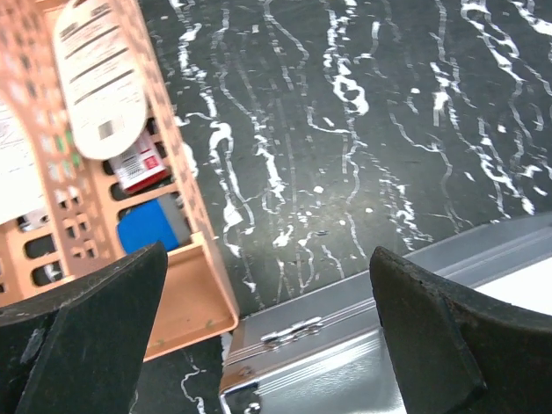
What is the depth value of the spot at (x=363, y=25)? (Unit: centimeters) Roughly is fine. Answer: 34 cm
Check whether the distance from the camera to the spot at (x=185, y=351) exceeds 21 cm. Write 1 for yes and 0 for no. Answer: 1
Say the depth of the spot at (x=219, y=221). (Unit: centimeters) Roughly is fine. Answer: 30 cm
Compute the depth of the spot at (x=214, y=54) in camera coordinates. (Unit: centimeters) Roughly is fine. Answer: 32 cm
